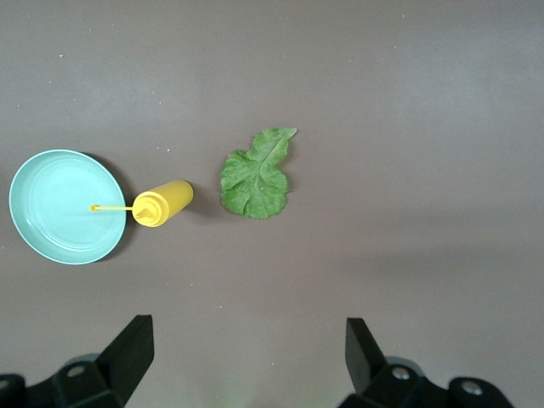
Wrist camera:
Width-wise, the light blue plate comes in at 20 cm.
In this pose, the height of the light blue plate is 2 cm.
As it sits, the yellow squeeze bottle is 15 cm tall.
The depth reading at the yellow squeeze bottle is 42 cm.
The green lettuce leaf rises 2 cm from the work surface.
